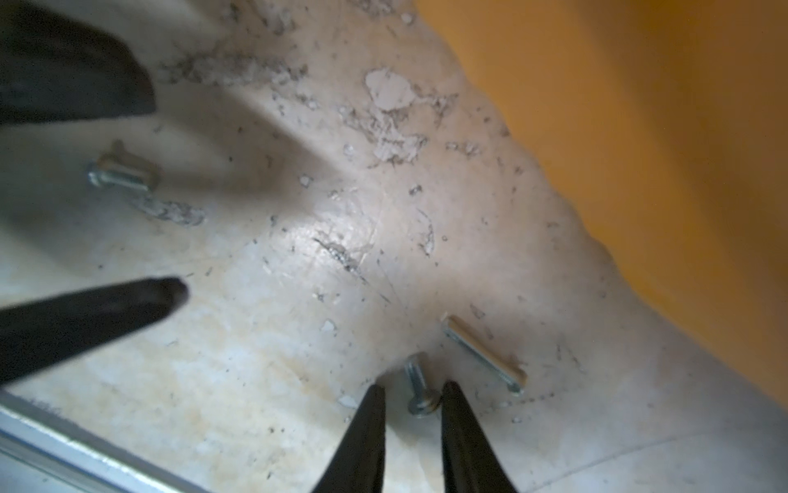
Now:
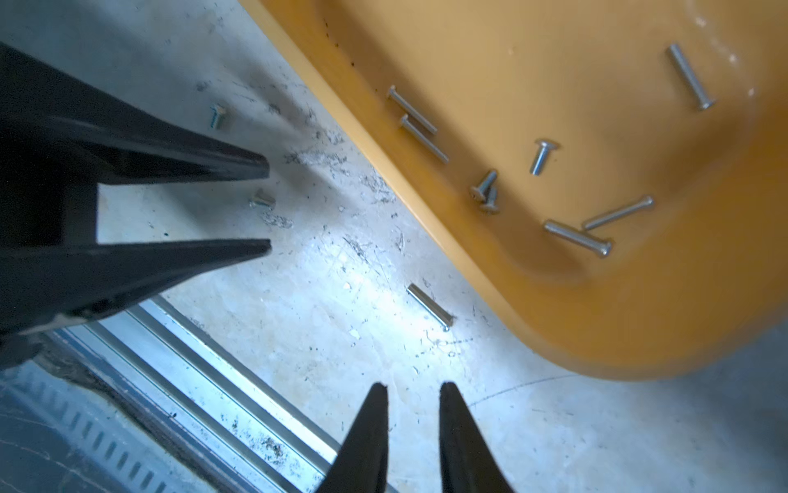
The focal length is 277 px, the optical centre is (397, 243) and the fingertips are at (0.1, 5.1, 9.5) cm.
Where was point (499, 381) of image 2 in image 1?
[589, 449]
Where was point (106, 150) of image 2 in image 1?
out of view
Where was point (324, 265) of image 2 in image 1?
[281, 292]
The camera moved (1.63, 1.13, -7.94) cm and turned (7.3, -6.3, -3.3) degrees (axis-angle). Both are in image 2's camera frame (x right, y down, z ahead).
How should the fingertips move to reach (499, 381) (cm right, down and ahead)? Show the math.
Match in image 1: (589, 449)
Lens distortion: small
With the camera's turn undone = (589, 449) rotated by (-7.3, 6.3, 3.3) degrees = (650, 549)
Disparity in y = 549 − 381 = 168 px
Pixels from centre = 549 − 243 = 306 px
Depth = (focal length × move down − pixels from centre × move ahead) / disparity = (277 × 1.13 − 306 × (-7.94)) / 168 = (313.01 − (-2429.64)) / 168 = 2742.65 / 168 = 16.3 cm
Right of the camera ≈ 6.0 cm
Down from the camera ≈ 7.5 cm
From the fingertips = (right, down, depth) − fingertips = (6.0, 7.5, 16.3) − (0.1, 5.1, 9.5) = (5.9, 2.4, 6.8) cm
Between the fingers? no
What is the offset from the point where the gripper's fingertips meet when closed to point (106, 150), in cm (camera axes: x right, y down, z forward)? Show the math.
Match in image 1: out of view, so can't triangulate
Depth by eye ≈ 11.3 cm
Right of the camera ≈ -12.0 cm
Down from the camera ≈ -3.6 cm
From the fingertips = (right, down, depth) − fingertips = (-12.0, -3.6, 11.3) − (0.1, 5.1, 9.5) = (-12.1, -8.7, 1.8) cm
Between the fingers? no
